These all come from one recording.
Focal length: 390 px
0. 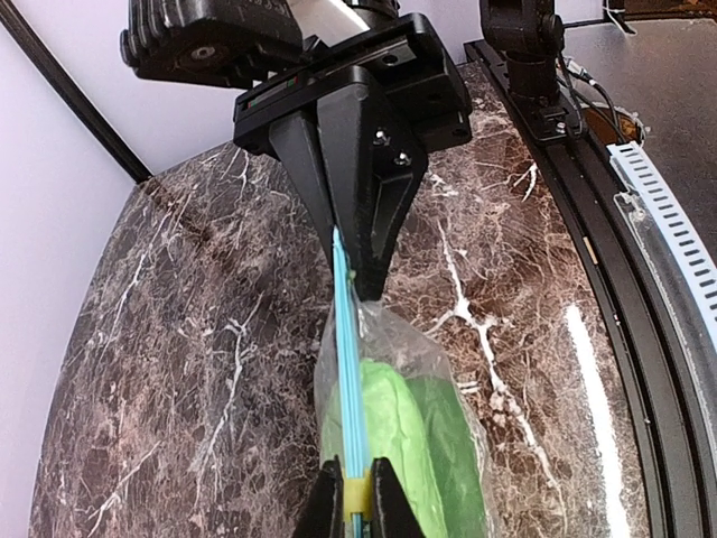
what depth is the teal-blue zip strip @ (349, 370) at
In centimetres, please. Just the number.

11

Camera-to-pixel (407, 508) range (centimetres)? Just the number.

7

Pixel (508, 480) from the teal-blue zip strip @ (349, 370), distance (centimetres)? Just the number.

20

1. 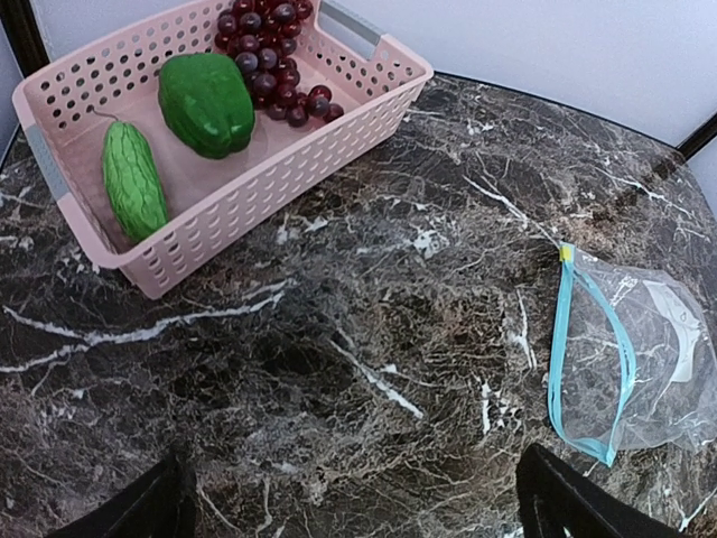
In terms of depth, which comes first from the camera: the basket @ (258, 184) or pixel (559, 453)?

basket @ (258, 184)

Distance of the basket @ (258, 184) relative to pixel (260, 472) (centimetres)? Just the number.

18

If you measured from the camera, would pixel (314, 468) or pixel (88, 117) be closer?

pixel (314, 468)

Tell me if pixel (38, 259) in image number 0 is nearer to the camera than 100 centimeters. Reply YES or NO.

YES

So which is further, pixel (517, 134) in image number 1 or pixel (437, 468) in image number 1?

pixel (517, 134) in image number 1

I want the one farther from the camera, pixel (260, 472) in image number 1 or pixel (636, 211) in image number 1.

pixel (636, 211) in image number 1

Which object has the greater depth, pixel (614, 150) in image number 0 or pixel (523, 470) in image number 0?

pixel (614, 150) in image number 0

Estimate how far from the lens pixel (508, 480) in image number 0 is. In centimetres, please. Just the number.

22

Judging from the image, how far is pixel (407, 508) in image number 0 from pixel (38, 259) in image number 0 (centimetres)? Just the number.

70

